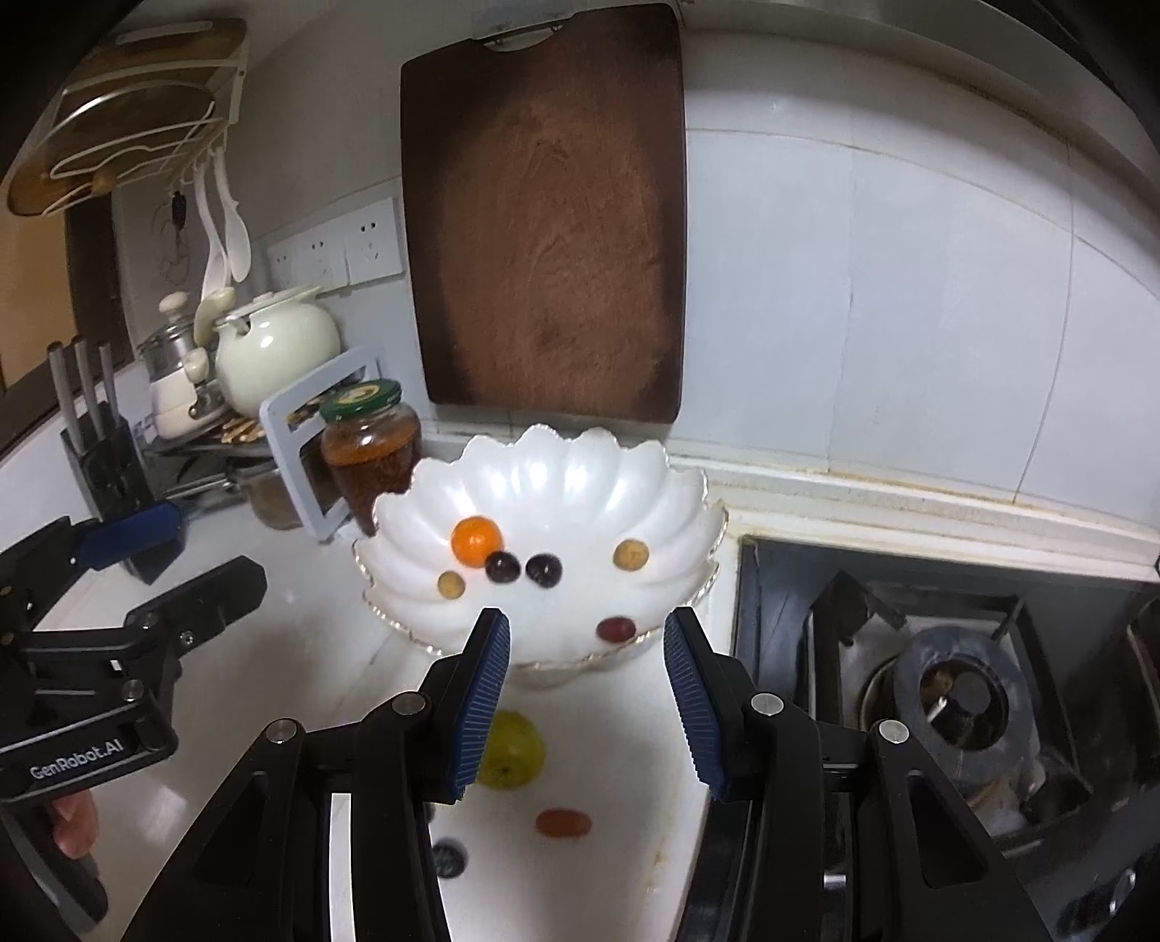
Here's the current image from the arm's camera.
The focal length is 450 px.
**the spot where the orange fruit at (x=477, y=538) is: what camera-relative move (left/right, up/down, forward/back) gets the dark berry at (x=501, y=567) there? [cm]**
Left 2.2 cm / up 2.2 cm / forward 1.4 cm.

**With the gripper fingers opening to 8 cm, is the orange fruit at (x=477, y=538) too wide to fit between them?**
No.

